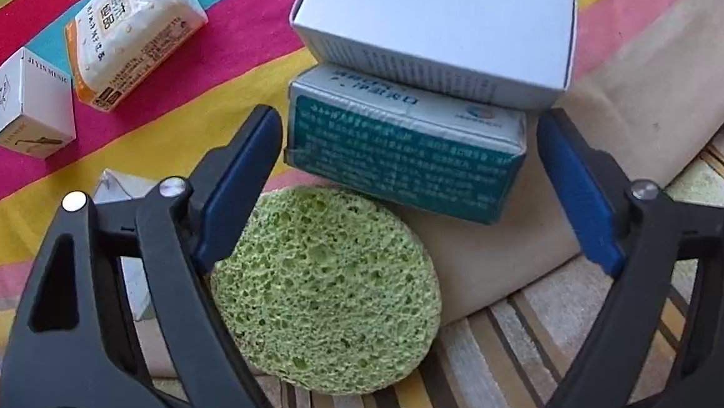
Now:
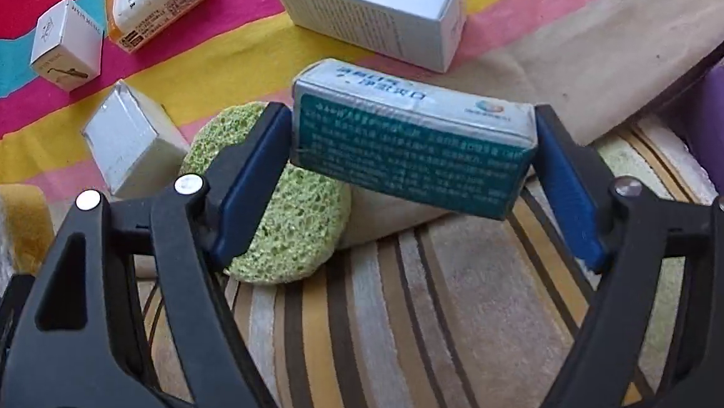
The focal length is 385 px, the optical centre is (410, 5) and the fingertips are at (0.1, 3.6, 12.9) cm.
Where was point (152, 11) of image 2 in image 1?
[127, 60]
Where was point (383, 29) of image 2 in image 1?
[473, 87]
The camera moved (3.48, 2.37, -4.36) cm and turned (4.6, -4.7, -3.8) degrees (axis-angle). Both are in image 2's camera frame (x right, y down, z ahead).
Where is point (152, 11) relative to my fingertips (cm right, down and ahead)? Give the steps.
In image 1: (127, 60)
Lens distortion: too large to triangulate
Estimated depth ≈ 18.5 cm
Right of the camera ≈ -14.9 cm
Down from the camera ≈ 0.4 cm
Offset = (right, down, depth) − fingertips = (-14.9, 0.4, 18.5) − (0.1, 3.6, 12.9) = (-15.0, -3.2, 5.6) cm
Between the fingers? no
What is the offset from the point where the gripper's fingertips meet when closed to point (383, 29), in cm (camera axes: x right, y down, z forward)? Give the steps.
In image 1: (473, 87)
Lens distortion: small
Without the rotation = (473, 87) rotated by (-4.6, 4.7, 3.8) degrees = (501, 127)
Disparity in x = 501 − 383 = 118 px
Pixels from centre = 501 − 410 = 91 px
Depth = (focal length × move right − pixels from centre × move ahead) ÷ disparity = (385 × 3.48 − 91 × (-4.36)) ÷ 118 = (1339.8 − (-396.76)) ÷ 118 = 1736.56 ÷ 118 = 14.7 cm
Right of the camera = (x − centre x) × depth ÷ focal length = (383 − 410) × 14.7 ÷ 385 = -1.0 cm
Down from the camera = (y − centre y) × depth ÷ focal length = (29 − 5) × 14.7 ÷ 385 = 0.9 cm
Offset = (right, down, depth) − fingertips = (-1.0, 0.9, 14.7) − (0.1, 3.6, 12.9) = (-1.1, -2.7, 1.8) cm
Between the fingers? no
